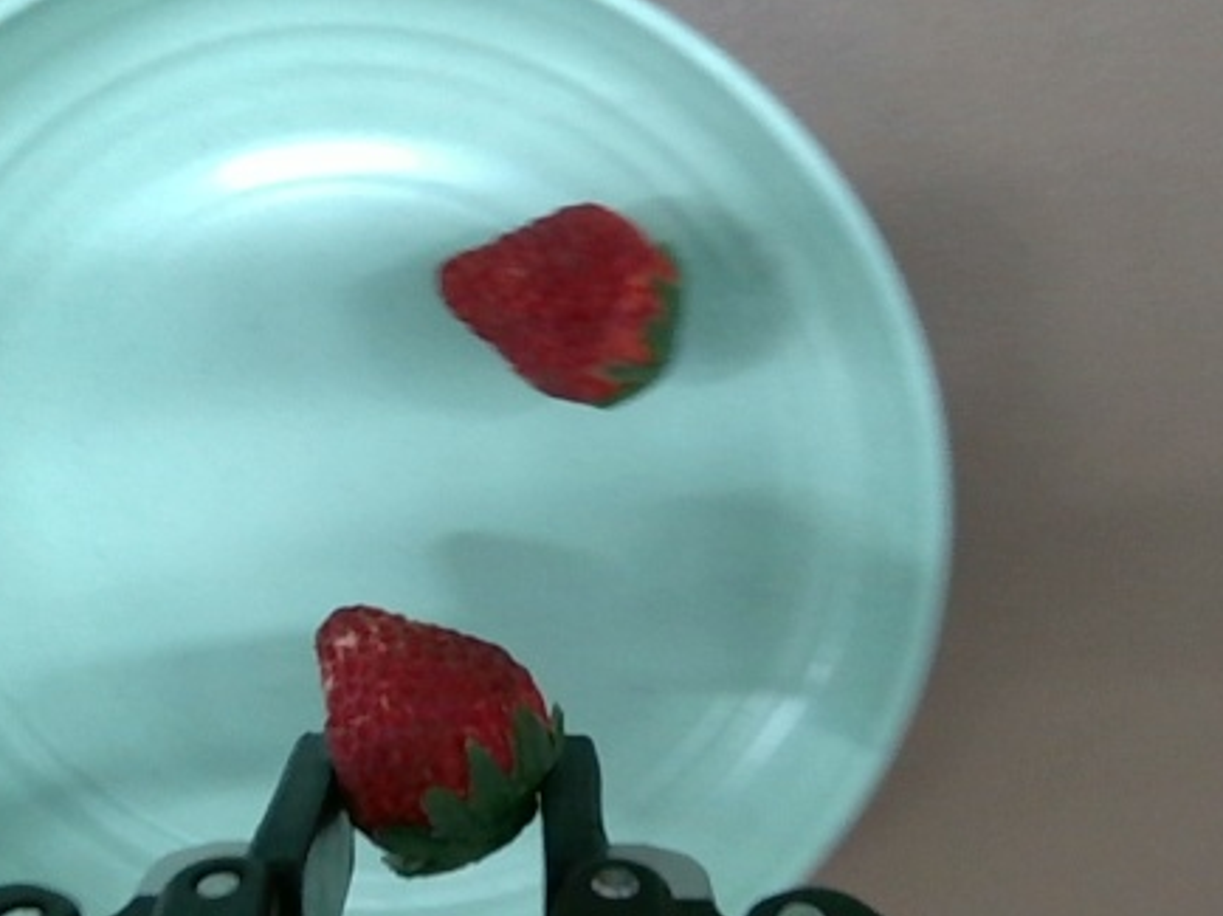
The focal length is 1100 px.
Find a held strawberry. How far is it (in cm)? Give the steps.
Position in the image: (426, 734)
Endpoints: (432, 623), (458, 867)
Apparent size = sqrt((458 - 432)**2 + (867 - 623)**2) = 245 px
True size ~ 3.2 cm
Depth = focal length * true size / apparent size = 1100 * 3.2 / 245 = 14.4 cm
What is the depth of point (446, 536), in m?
0.200
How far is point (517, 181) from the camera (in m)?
0.185
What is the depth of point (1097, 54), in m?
0.187
